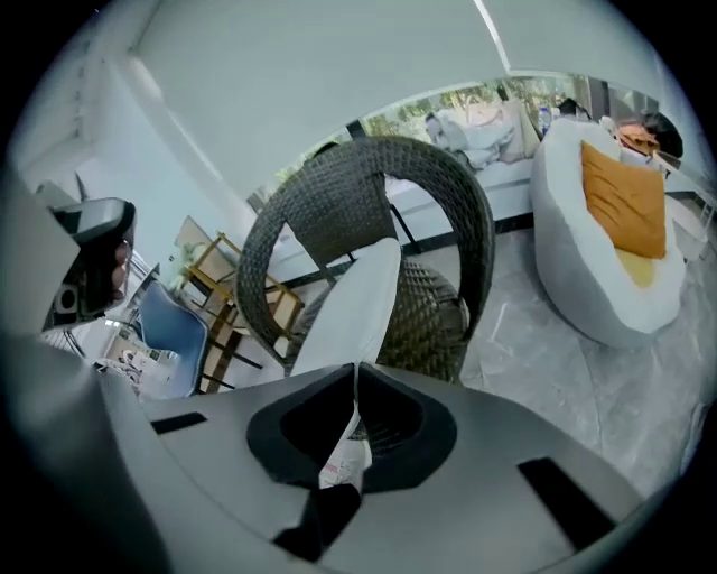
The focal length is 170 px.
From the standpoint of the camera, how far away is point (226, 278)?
1.060m

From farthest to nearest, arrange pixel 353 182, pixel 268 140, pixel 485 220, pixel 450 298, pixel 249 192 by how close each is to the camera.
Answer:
pixel 249 192, pixel 268 140, pixel 353 182, pixel 450 298, pixel 485 220

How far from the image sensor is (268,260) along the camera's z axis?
0.436m

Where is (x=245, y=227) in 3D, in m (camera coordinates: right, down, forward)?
(-0.791, -0.397, 1.015)

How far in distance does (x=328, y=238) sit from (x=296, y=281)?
0.952 m

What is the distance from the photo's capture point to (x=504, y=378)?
412 millimetres

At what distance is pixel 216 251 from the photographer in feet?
3.477

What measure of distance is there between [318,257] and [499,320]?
2.279ft

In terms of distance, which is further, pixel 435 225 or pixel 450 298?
pixel 435 225

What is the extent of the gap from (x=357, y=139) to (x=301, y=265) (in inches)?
37.57

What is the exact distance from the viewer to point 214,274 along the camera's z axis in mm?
1089

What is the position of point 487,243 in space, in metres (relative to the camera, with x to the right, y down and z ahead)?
(0.162, -0.050, 0.179)

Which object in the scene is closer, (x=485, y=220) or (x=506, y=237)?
(x=485, y=220)

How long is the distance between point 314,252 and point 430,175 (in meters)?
0.358

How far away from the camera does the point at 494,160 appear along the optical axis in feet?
1.555

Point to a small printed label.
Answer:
(338,463)

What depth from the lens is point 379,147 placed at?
292mm

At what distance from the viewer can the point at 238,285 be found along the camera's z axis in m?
0.375
